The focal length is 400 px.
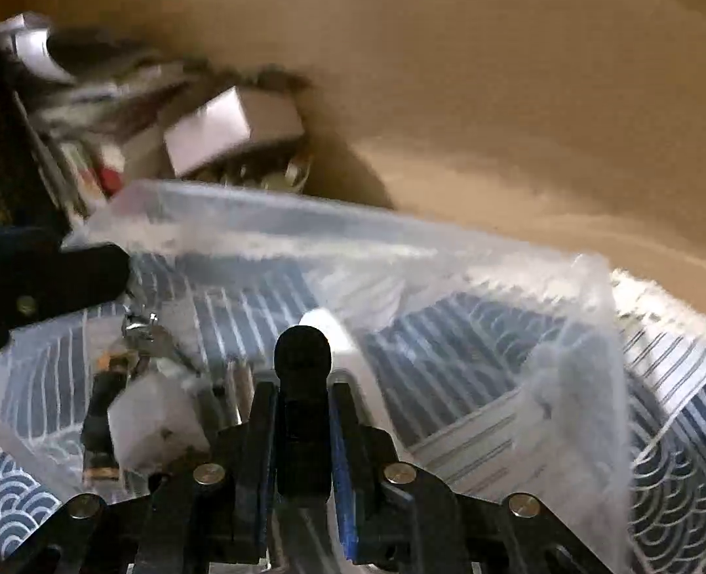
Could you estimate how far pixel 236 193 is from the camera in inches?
7.44

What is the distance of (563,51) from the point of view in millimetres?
185

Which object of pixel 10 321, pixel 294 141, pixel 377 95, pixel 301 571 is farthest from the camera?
pixel 294 141

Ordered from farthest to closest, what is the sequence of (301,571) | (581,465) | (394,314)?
(394,314) → (581,465) → (301,571)

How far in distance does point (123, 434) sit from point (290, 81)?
24.9 centimetres

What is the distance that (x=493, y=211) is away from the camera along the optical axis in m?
0.28

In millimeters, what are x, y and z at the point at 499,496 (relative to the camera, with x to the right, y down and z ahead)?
(66, 89, 151)

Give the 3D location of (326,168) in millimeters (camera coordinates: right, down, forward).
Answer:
(-19, -92, 306)

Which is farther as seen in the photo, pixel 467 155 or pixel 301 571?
pixel 467 155

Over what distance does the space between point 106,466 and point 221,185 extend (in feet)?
0.60

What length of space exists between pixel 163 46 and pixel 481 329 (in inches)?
12.88

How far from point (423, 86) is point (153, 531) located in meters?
0.26

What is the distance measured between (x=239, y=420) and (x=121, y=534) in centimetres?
10.7

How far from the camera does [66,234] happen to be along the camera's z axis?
26.9 cm

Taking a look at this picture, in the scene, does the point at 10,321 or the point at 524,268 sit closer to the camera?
the point at 10,321

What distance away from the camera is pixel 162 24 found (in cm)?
25.9

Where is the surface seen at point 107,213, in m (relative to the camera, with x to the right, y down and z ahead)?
(-0.134, -0.042, 0.191)

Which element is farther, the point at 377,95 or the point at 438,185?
the point at 438,185

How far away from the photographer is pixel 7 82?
18.1 centimetres

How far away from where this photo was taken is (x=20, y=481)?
0.456ft

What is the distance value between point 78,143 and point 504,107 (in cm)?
28.5

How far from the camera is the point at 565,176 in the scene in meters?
0.24

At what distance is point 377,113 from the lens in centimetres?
26.2
